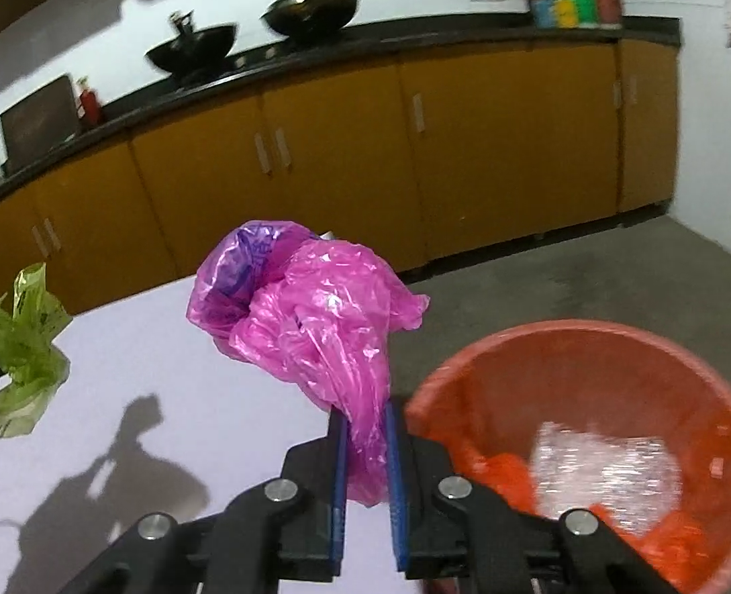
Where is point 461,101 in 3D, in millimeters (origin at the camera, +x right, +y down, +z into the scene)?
(273, -560, 1064)

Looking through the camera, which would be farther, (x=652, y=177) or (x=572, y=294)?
(x=652, y=177)

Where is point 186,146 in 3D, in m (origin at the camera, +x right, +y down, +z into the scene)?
(-0.483, -0.409, 0.988)

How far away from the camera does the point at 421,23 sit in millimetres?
1391

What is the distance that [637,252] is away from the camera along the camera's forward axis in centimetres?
124.6

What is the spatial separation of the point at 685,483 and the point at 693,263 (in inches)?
50.70

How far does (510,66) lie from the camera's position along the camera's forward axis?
1.023 m

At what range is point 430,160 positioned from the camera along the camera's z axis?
1.144 m

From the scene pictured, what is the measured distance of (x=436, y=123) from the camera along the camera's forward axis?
1.087m

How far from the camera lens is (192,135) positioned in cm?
97.6

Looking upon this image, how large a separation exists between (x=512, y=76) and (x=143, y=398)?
3.973 ft

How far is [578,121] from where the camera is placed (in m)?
1.142

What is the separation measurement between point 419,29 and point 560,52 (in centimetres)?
63.6

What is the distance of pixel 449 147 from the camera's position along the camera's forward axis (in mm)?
1132

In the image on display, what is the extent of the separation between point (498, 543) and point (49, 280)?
146.7cm

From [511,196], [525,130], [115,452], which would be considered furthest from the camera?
[511,196]

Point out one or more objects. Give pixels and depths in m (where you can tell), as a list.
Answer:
- grey concrete floor [703,280]: 1.040 m
- orange bin [730,401]

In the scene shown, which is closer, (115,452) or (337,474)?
(337,474)
